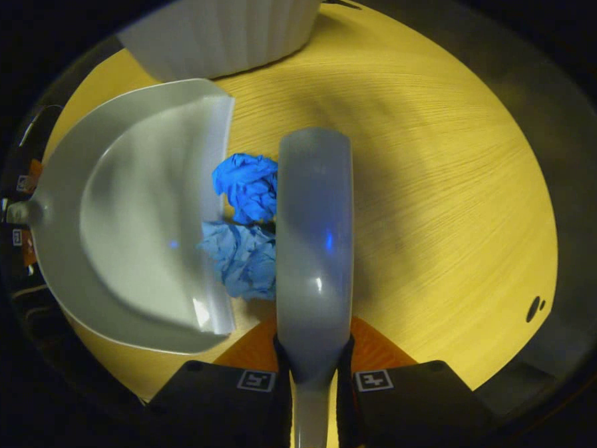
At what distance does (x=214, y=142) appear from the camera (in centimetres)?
11.8

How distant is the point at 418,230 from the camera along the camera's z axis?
121 millimetres

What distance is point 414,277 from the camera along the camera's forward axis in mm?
121

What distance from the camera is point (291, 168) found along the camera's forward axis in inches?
3.68

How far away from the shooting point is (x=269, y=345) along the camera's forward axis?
0.307 ft

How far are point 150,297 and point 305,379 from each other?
12.3cm

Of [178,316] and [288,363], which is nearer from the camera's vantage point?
[288,363]

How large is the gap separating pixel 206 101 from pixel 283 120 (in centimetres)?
6.2

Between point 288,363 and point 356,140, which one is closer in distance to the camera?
point 288,363

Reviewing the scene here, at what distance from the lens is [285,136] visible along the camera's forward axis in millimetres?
98

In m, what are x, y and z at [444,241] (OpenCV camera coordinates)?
(0.100, 0.013, 0.121)

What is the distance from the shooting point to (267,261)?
111 mm

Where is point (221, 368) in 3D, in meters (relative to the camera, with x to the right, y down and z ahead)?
(-0.034, 0.068, 0.065)

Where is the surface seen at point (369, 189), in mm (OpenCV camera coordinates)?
(42, -24, 120)

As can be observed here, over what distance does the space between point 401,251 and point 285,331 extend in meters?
0.087

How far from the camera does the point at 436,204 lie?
121 millimetres

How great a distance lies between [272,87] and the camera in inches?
4.69

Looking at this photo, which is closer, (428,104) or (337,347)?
(337,347)

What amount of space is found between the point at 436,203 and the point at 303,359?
13.6 cm

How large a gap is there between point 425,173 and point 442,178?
16 mm

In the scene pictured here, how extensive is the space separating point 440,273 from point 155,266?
0.648ft
